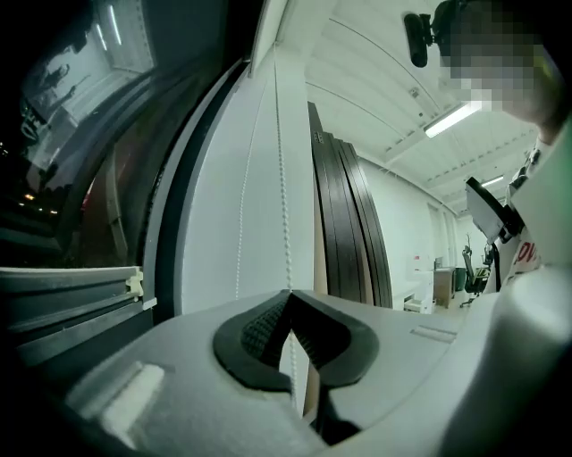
Query: What's the distance from my viewpoint to the spot at pixel (312,222)?
Result: Close to 28 cm.
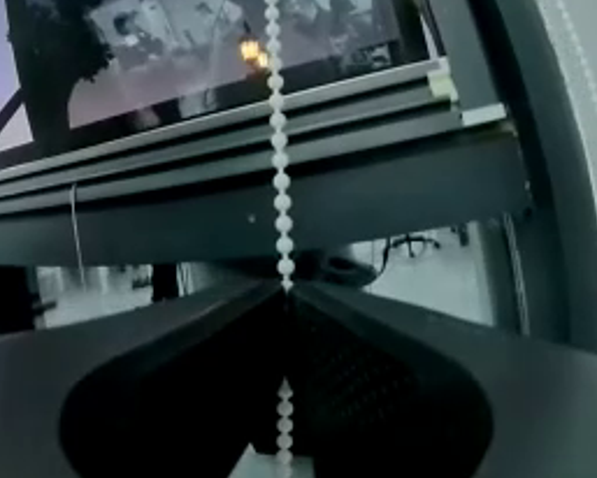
Query: What's the distance from my viewpoint to the spot at pixel (556,87)?
Result: Close to 19 cm.
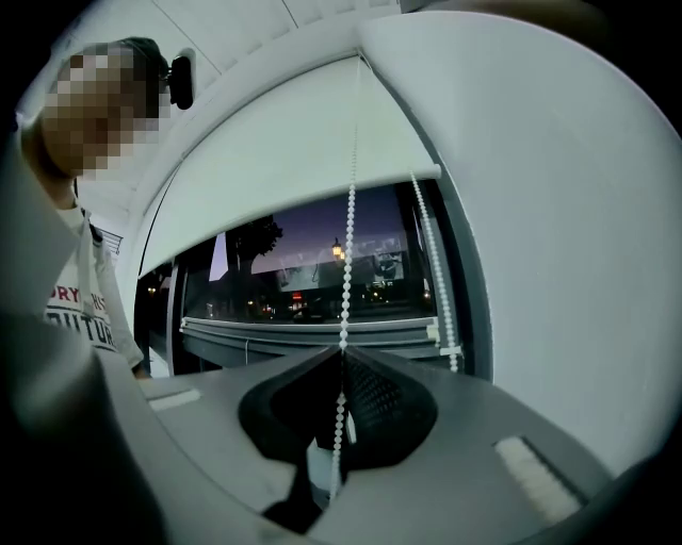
Query: What's the distance from my viewpoint to the spot at pixel (438,263)?
Result: Close to 24 cm.
